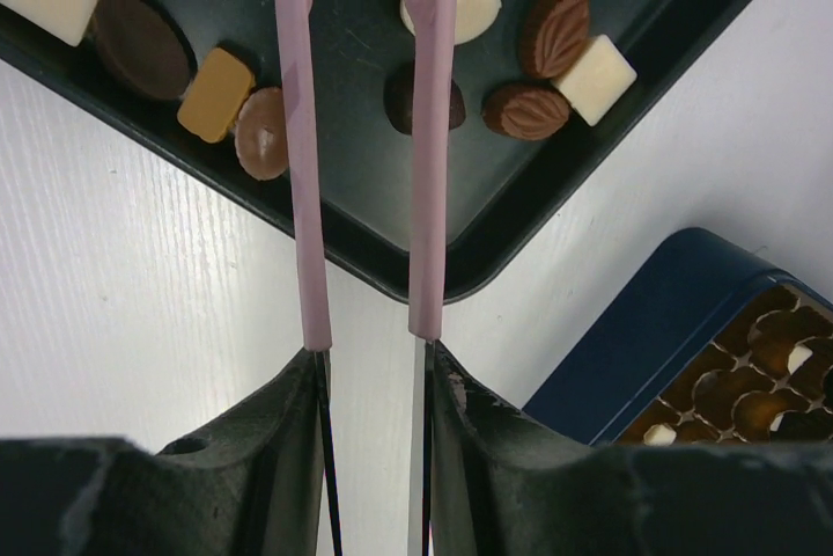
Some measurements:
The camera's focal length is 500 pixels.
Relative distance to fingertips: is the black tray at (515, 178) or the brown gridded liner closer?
the black tray
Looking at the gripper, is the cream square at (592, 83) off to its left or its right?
right
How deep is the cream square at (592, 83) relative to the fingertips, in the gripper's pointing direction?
116 mm
